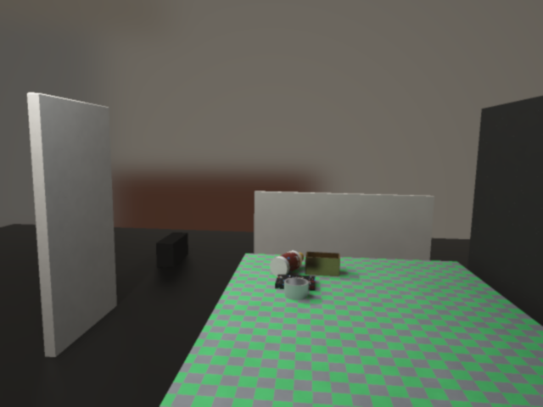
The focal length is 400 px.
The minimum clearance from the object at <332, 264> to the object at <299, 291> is 14.8 centimetres.
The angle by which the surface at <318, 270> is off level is 90°.
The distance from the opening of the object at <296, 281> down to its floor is 3.3 centimetres.
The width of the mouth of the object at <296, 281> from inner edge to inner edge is 5.4 centimetres.
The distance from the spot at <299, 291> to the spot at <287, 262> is 17.9 centimetres.
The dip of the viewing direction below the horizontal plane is 8°.
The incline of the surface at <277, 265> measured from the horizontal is 90°.
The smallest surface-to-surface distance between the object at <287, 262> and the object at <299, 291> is 10.4 centimetres.
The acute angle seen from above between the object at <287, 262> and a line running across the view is 58°.
